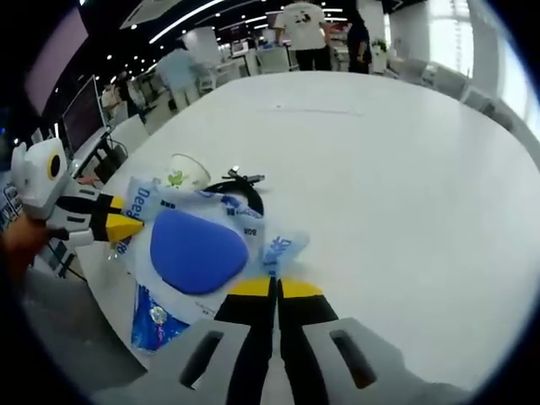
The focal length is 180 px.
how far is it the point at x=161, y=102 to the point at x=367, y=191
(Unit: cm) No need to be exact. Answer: 585 cm
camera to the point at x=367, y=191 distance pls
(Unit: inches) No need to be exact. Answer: 8 in
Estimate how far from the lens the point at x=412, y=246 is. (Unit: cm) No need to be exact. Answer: 15 cm
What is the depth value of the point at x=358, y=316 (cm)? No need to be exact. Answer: 12 cm
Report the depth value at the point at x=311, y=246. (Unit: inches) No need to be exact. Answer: 7 in
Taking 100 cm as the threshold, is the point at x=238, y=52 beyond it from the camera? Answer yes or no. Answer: yes
